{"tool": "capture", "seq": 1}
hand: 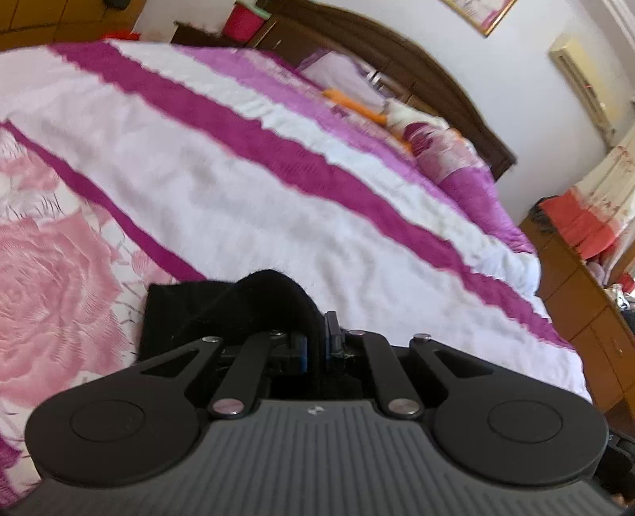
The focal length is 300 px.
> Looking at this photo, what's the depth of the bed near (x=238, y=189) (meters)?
0.276
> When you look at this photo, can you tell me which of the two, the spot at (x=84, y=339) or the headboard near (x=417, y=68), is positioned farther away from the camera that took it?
headboard near (x=417, y=68)
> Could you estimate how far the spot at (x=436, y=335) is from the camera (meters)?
0.285
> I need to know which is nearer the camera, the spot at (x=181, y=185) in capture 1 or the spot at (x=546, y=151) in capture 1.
spot at (x=181, y=185) in capture 1
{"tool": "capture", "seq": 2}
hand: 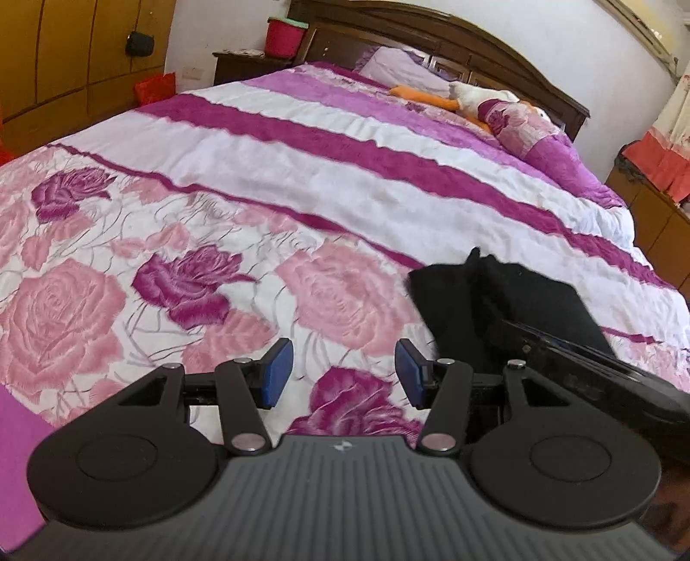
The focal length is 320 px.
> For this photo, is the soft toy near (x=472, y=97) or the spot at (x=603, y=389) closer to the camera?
spot at (x=603, y=389)
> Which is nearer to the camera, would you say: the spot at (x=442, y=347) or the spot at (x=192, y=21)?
spot at (x=442, y=347)
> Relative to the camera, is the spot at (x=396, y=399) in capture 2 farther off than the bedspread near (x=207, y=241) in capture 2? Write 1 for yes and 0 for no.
0
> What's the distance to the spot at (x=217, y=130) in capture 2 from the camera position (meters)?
0.494
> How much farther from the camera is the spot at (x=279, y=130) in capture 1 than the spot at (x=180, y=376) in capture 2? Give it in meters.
0.432
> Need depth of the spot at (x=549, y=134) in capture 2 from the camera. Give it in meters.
0.927
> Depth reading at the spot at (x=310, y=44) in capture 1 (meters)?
1.507
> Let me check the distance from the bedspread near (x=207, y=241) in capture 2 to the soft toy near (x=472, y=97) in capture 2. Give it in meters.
1.475
